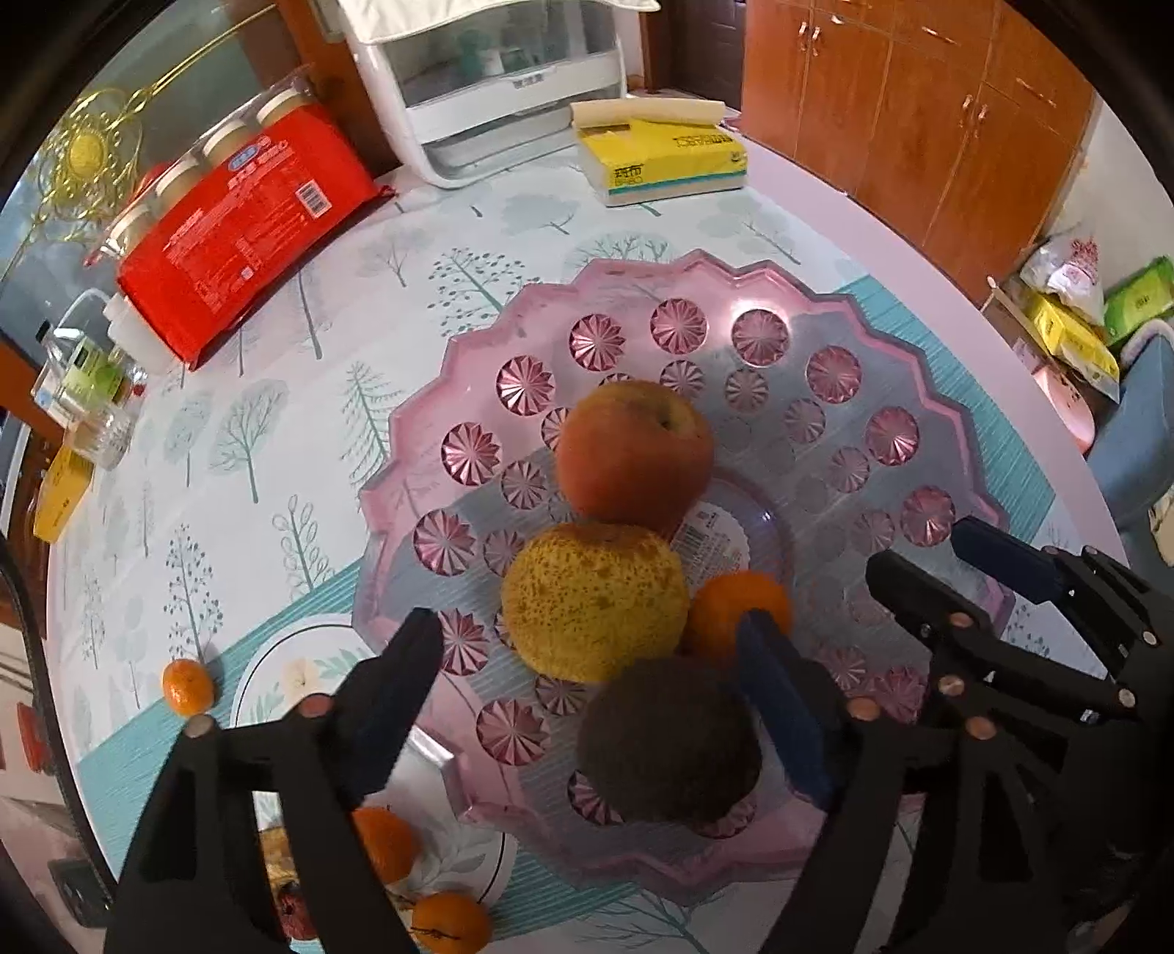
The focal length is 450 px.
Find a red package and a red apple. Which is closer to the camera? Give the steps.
Red package: at (295, 180), depth ≈ 30.3 cm
Red apple: at (633, 459), depth ≈ 17.6 cm
Comparison: 17.6 < 30.3
Closer to the camera: red apple
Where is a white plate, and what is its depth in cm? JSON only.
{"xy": [312, 654], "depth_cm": 22.0}
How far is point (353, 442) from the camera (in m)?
0.27
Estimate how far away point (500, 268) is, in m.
0.32
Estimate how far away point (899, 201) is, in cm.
109.6
